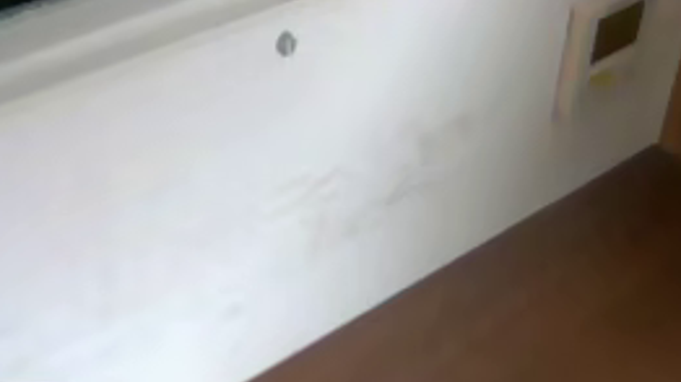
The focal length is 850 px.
which nearer the white wall near <204, 222> or the point at <45, 19>: the point at <45, 19>
sensor-to-point at <596, 74> distance: 93 centimetres
the point at <562, 157> camera distance: 98 centimetres
the point at <500, 359> camera depth: 83 centimetres
d(the point at <500, 359>, the white wall near <204, 222>): 34 centimetres
deeper object, the point at <97, 172> vs the point at <541, 68>: the point at <541, 68>
